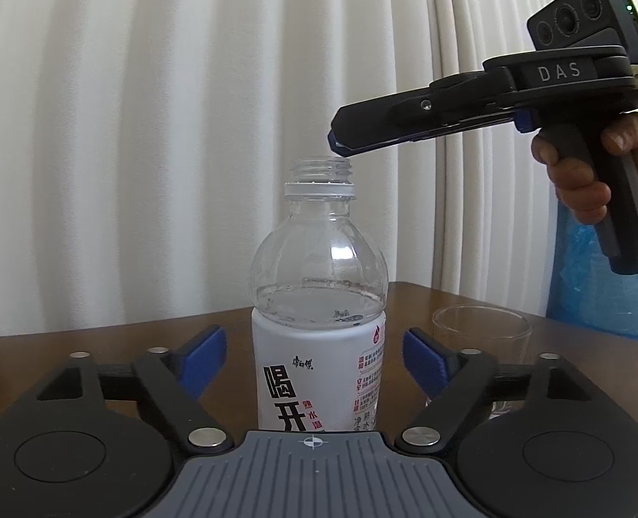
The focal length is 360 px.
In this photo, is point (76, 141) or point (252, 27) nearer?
point (76, 141)

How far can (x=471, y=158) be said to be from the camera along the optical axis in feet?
2.30

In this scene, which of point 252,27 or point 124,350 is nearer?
point 124,350

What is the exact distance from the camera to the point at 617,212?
6.20 inches

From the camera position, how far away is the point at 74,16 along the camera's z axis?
0.32m

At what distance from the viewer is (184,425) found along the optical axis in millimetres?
65

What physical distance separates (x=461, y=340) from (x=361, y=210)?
1.506 ft

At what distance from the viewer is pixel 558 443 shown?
5.3 cm

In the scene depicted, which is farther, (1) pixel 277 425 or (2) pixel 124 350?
(2) pixel 124 350

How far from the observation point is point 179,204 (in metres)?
0.47

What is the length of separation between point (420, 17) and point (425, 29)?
0.101 ft

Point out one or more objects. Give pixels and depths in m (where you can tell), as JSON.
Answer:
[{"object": "bottle", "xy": [319, 317], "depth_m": 0.134}, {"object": "brown table", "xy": [24, 369], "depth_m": 0.263}, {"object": "empty glass", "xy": [483, 341]}]

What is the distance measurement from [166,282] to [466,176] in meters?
0.61

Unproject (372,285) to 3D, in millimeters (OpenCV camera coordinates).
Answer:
(22, 11, 148)

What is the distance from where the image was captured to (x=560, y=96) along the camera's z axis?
108 mm

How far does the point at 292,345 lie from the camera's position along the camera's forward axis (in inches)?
5.22

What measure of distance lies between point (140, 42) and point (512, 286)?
3.477 feet

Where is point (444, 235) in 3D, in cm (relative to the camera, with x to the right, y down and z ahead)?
(26.2, -4.8, 72.5)
